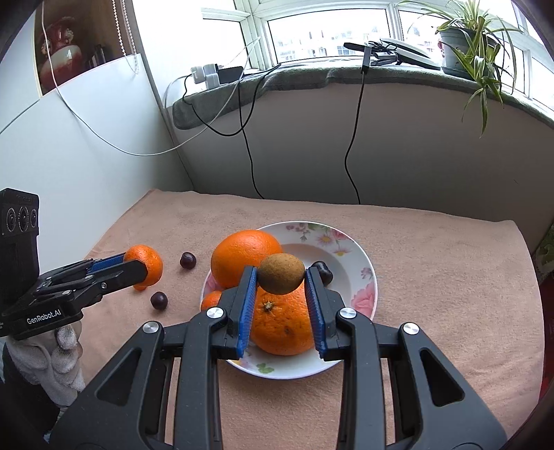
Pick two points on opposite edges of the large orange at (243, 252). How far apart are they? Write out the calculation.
Real span: about 7.0 cm
Opposite edges: (212, 275), (269, 234)
Apparent span = sqrt((269 - 212)^2 + (275 - 234)^2) = 70 px
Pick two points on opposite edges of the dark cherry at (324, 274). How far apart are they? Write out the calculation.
Real span: about 2.6 cm
Opposite edges: (316, 261), (330, 282)
Apparent span = sqrt((330 - 316)^2 + (282 - 261)^2) = 25 px
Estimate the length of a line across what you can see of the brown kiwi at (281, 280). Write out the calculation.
Real span: about 2.4 cm
Opposite edges: (281, 253), (281, 295)
Apparent span = 295 - 253 = 42 px
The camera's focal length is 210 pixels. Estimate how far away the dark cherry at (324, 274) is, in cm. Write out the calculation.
Depth = focal length * real span / apparent span = 210 * 2.6 / 25 = 21.8 cm
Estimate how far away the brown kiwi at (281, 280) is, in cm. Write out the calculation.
Depth = focal length * real span / apparent span = 210 * 2.4 / 42 = 12.0 cm
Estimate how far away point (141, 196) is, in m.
0.492
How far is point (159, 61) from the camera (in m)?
0.420
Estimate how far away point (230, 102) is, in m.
0.408
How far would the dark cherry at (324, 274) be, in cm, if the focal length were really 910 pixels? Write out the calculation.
Depth = focal length * real span / apparent span = 910 * 2.6 / 25 = 94.6 cm
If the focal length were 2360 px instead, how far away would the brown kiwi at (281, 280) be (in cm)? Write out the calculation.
Depth = focal length * real span / apparent span = 2360 * 2.4 / 42 = 134.9 cm
